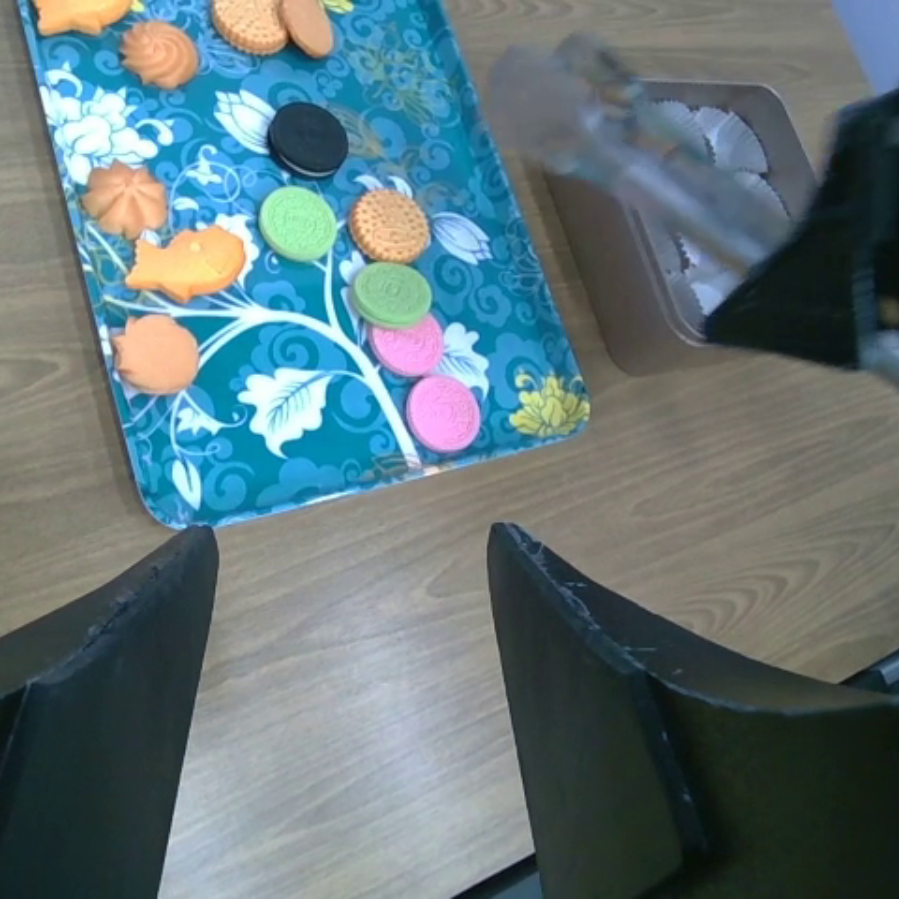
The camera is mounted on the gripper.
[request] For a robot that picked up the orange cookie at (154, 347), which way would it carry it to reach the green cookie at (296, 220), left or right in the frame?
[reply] right
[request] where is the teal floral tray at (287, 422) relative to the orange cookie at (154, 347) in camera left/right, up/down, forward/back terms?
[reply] 0.060m right, 0.034m down, 0.030m forward
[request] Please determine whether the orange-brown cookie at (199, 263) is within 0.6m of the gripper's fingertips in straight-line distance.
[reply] yes
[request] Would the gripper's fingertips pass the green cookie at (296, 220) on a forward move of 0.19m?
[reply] no
